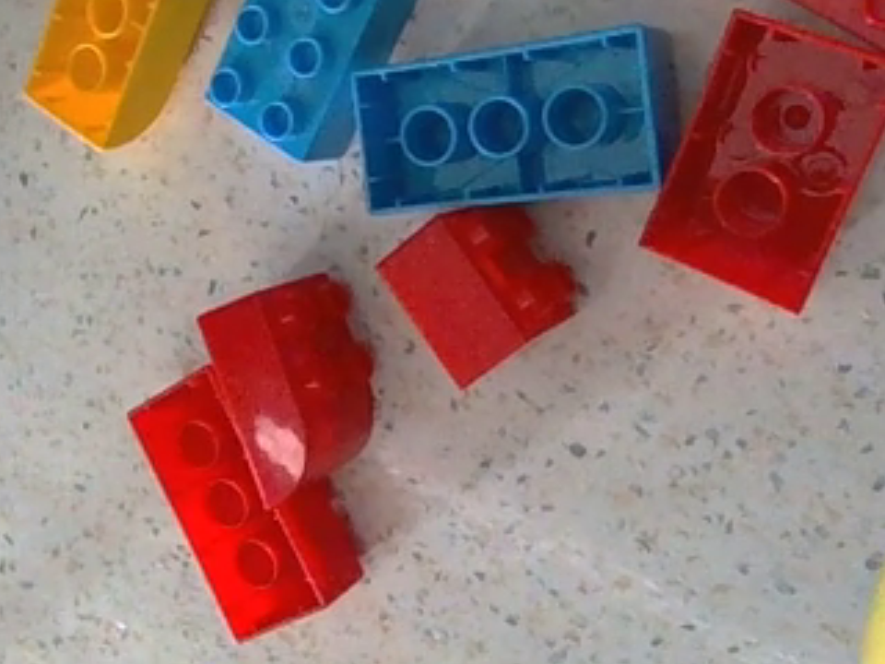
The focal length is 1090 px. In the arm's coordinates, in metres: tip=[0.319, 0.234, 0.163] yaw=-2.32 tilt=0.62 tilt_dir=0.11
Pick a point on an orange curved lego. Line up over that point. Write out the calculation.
Orange curved lego: at (120, 4)
Where the gripper would land: (716, 325)
Gap right in the picture: about -0.143 m
Gap up in the picture: about 0.075 m
Picture right, in the arm's axes = (cos(yaw), sin(yaw)) = (cos(-2.32), sin(-2.32)) = (-0.681, -0.732)
Picture up, in the arm's axes = (-sin(yaw), cos(yaw)) = (0.732, -0.681)
Move = gap right * picture right + gap up * picture up = -0.143 * (-0.681, -0.732) + 0.075 * (0.732, -0.681) = (0.152, 0.054) m
Goal = tip + move = (0.319, 0.234) + (0.152, 0.054) = (0.471, 0.288) m
Length of the move = sqrt(0.152^2 + 0.054^2) = 0.161 m
Already lined up (within 0.02 m)? 0.161 >= 0.02, so no
